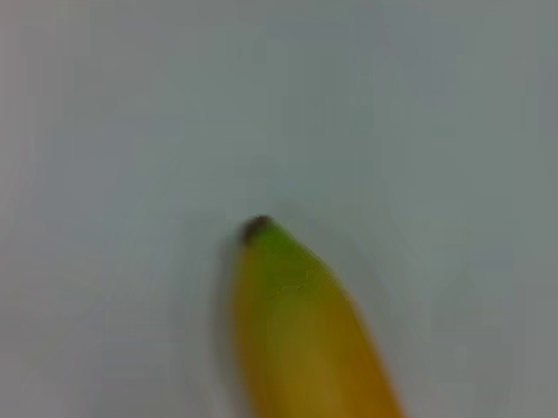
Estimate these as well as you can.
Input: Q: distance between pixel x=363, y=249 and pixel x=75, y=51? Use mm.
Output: 103
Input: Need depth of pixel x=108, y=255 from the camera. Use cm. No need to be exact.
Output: 22
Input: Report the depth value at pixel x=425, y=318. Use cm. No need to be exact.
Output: 24
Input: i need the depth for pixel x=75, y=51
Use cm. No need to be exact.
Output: 22
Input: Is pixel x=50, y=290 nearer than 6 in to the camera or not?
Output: no
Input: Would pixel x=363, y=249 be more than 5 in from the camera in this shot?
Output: yes
